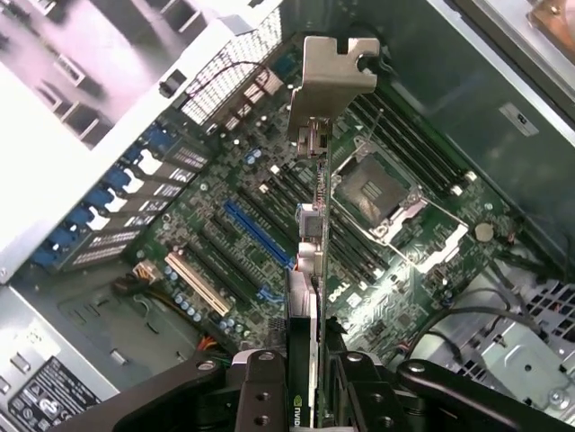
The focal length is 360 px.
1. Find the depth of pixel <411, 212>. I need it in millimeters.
359 millimeters
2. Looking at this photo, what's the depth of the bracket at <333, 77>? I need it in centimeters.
10.4 centimeters
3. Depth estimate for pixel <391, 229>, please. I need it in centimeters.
36.4 centimeters
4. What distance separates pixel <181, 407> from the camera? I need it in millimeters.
90 millimeters
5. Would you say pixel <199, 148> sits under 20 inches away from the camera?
yes
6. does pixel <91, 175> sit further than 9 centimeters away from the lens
yes
